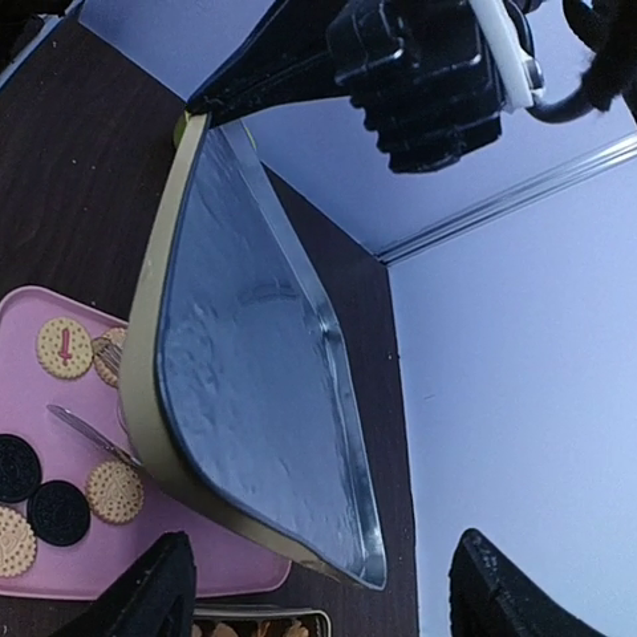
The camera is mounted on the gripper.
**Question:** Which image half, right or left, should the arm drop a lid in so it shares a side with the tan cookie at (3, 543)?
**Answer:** Left.

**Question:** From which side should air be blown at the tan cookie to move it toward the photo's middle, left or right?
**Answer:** Left.

